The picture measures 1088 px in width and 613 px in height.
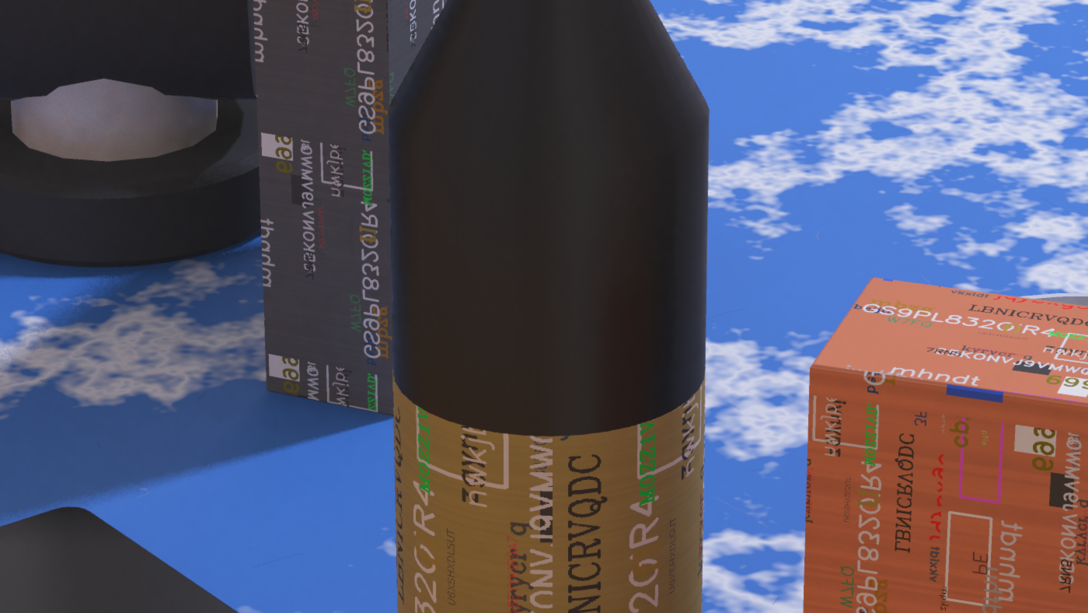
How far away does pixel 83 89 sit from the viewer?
1.571 metres

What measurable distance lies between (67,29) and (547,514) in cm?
52.7

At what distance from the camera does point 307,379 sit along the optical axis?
145.6 centimetres

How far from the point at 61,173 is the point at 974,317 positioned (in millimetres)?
640

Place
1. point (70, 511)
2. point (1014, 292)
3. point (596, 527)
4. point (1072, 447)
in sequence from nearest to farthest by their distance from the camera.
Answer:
1. point (1072, 447)
2. point (596, 527)
3. point (70, 511)
4. point (1014, 292)

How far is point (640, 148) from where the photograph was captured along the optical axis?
3.446 ft

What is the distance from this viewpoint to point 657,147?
105.4 centimetres

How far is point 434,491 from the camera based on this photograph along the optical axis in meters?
1.097

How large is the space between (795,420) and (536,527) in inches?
14.53

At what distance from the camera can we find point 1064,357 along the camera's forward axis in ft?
3.236

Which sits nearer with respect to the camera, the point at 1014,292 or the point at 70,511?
the point at 70,511

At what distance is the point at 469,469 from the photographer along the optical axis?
1085 millimetres

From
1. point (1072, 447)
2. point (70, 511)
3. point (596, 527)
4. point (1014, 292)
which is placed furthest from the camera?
point (1014, 292)

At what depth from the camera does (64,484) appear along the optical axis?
1.396 metres

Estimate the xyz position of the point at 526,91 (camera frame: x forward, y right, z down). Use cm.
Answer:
(104.5, -0.5, -5.7)

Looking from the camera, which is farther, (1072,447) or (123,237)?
(123,237)

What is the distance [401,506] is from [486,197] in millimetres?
112

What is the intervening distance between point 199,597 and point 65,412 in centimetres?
17.1

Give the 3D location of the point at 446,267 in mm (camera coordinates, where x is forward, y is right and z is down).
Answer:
(1065, -26, -11)

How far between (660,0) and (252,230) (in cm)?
33.7

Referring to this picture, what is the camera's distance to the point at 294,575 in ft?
4.374

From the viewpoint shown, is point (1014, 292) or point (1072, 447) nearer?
point (1072, 447)

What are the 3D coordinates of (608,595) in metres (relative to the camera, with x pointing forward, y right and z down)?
(1.098, 0.018, 0.080)
